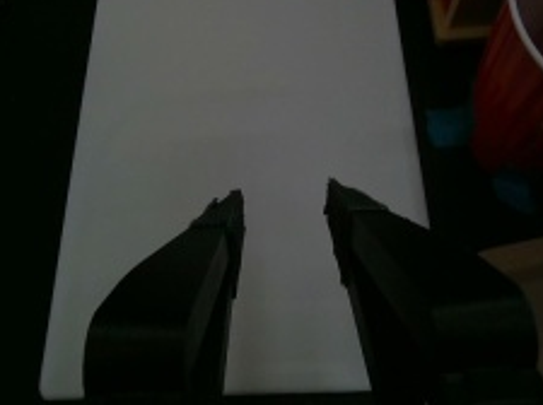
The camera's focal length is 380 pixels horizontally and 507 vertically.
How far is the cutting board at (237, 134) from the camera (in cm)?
30.9
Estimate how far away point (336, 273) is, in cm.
26.0
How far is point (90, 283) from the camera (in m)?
0.279
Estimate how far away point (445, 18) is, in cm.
29.4
